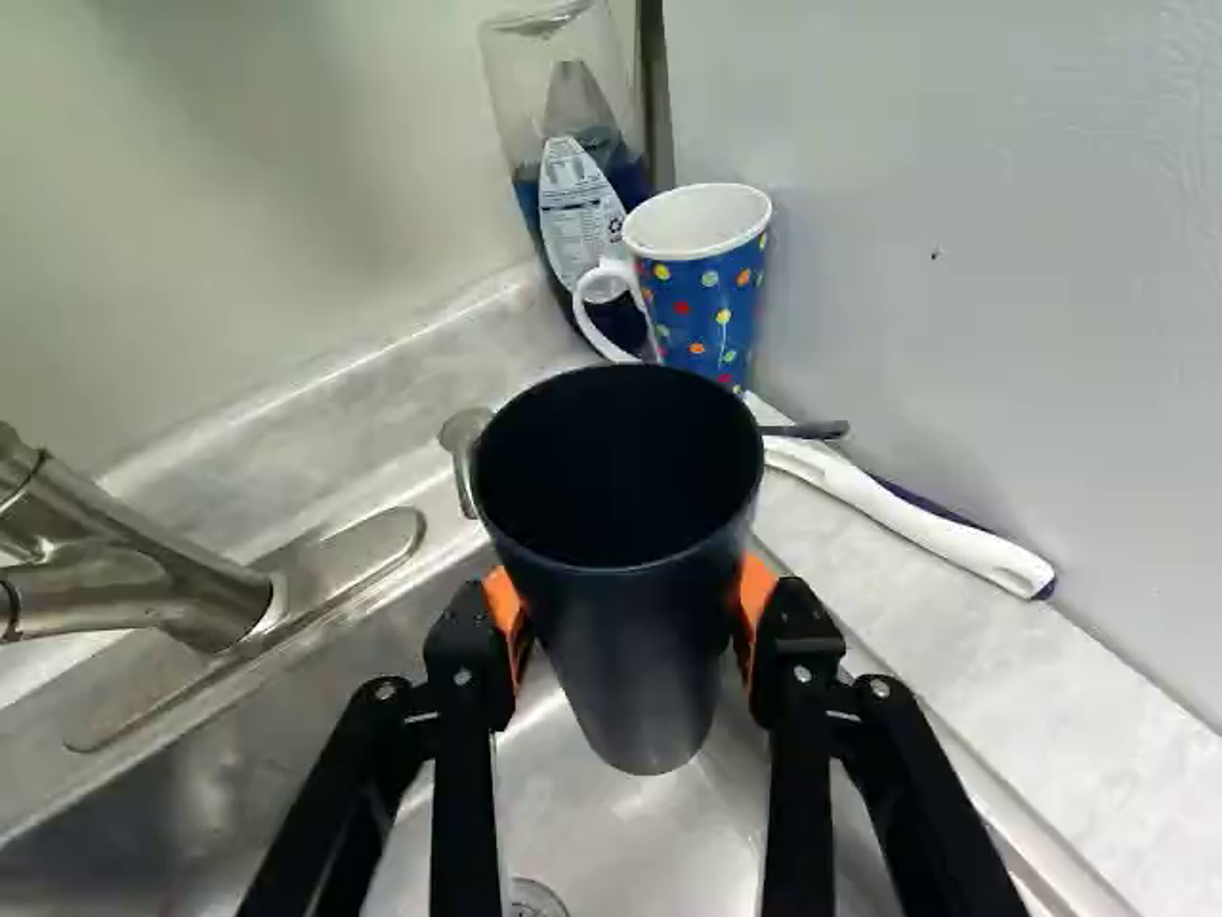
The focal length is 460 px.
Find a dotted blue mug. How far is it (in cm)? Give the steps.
Position in the image: (703, 295)
Edges: (594, 265), (758, 291)
Span in the image = √((758 - 594)² + (291 - 265)²) = 166 px
Physical span ≈ 10.2 cm
Depth = focal length × physical span / span in the image = 460 × 10.2 / 166 = 28.3 cm
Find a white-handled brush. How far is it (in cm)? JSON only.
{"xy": [919, 526], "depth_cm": 26.3}
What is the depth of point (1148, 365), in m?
0.16
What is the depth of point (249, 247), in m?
0.28
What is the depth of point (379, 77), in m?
0.26
